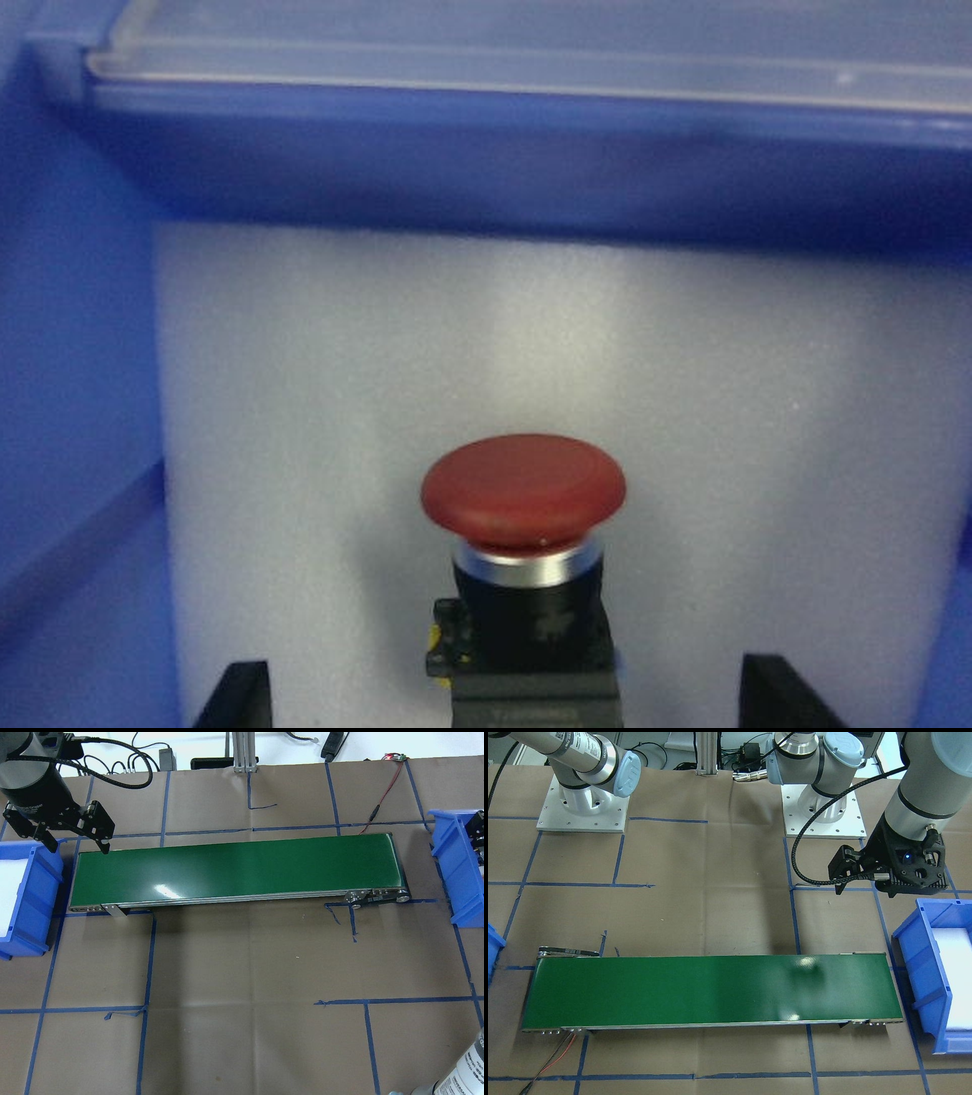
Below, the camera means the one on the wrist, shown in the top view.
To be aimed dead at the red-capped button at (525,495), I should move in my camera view up.
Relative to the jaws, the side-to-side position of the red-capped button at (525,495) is 3 mm right.
